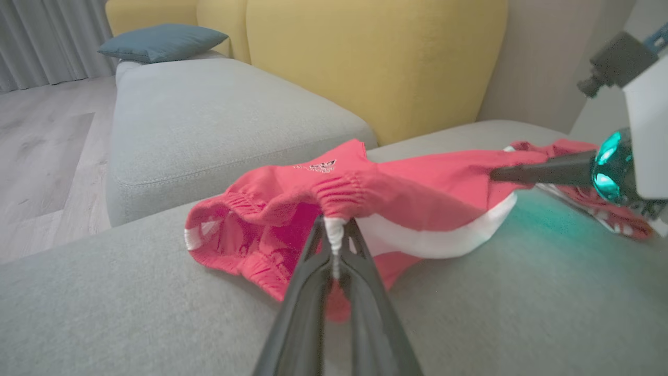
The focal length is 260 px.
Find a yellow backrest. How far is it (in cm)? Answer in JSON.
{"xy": [365, 62], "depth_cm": 63.4}
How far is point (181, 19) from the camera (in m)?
2.01
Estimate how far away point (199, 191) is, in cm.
42.7
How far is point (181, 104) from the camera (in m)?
0.60
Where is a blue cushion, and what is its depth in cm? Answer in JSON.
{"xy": [162, 42], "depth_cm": 117.7}
